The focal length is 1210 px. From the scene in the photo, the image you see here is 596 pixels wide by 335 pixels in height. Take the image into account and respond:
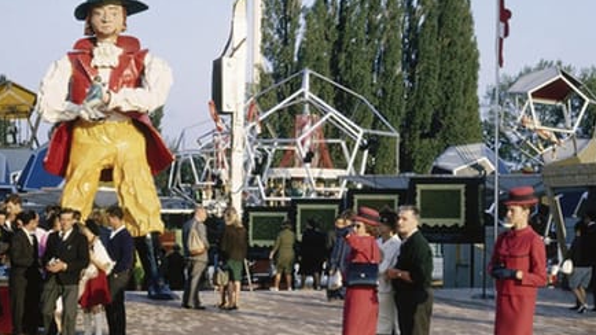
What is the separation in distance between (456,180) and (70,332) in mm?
11800

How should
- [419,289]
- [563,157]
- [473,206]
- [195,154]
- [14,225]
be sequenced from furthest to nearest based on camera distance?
[195,154], [563,157], [473,206], [14,225], [419,289]

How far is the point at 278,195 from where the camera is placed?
2100 inches

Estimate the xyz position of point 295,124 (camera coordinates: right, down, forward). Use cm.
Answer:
(-9, -191, 5345)

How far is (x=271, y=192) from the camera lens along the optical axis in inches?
2151

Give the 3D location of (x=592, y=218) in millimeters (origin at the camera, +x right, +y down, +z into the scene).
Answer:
(4988, 870, 20303)

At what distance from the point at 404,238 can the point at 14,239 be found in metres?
5.77

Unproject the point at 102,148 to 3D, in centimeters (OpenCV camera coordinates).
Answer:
(-271, -26, 1691)

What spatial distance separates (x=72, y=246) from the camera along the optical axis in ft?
45.3

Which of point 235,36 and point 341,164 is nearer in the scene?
point 235,36

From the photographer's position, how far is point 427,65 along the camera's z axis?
55067 millimetres

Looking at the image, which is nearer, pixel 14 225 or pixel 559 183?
pixel 14 225

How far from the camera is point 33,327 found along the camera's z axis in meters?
14.8

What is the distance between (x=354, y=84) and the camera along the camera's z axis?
54114mm

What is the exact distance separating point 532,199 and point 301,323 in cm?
871

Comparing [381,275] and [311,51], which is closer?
[381,275]

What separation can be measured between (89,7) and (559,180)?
1165 centimetres

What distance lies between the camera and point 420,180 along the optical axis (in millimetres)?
24328

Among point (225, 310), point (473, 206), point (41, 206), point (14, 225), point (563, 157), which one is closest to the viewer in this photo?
point (14, 225)

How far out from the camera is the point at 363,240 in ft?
35.5

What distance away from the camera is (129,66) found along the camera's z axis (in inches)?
658

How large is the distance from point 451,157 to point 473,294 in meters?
28.0

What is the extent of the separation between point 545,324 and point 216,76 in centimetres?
930
